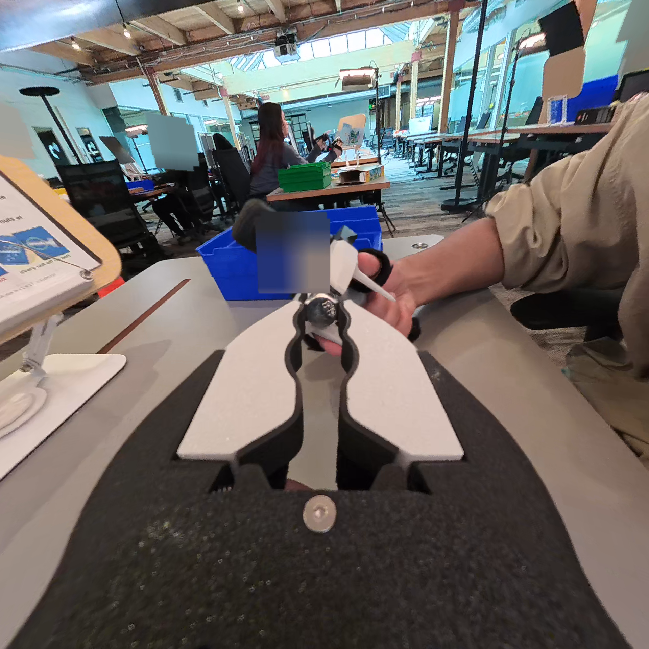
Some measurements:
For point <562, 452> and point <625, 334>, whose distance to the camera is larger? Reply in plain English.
Comparing how far point <562, 452> and point <625, 334> are from the camera, the farther is point <625, 334>.

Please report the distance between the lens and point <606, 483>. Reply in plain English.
The camera sees point <606, 483> at a depth of 191 mm.

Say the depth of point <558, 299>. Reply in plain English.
Along the camera's viewing axis, point <558, 299> is 423 mm out.

